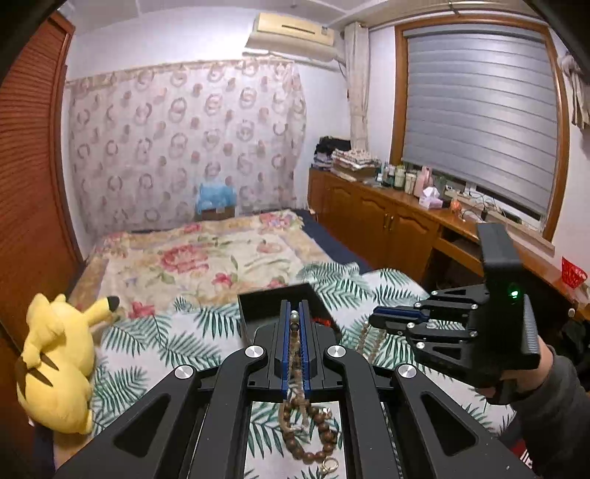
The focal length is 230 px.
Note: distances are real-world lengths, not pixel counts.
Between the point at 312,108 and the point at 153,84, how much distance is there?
62.14 inches

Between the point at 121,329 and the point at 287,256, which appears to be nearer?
the point at 121,329

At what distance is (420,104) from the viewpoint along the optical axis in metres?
1.427

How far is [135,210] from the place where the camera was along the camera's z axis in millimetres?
1699

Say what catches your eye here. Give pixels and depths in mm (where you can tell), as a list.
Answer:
- floral blanket (207,258): 1078 mm
- yellow plush toy (55,365)
- brown wooden bead necklace (310,431)
- box (280,306)
- wooden cabinet (406,221): 1363 mm

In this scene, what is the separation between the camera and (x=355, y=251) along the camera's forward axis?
1.901m

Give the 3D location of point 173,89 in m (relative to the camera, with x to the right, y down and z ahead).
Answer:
(-1.046, -1.394, 1.373)

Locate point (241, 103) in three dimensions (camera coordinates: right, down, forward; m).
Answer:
(-0.485, -1.343, 1.712)

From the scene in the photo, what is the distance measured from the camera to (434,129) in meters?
1.397

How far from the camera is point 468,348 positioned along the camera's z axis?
0.132 meters

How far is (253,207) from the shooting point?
2.218 m

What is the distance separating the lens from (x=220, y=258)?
3.588 ft

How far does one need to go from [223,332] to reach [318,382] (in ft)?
1.077

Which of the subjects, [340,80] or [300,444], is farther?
[340,80]

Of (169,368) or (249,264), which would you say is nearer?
(169,368)

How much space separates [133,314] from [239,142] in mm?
1748

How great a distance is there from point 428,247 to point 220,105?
6.581 feet

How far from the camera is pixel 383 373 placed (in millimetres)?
72
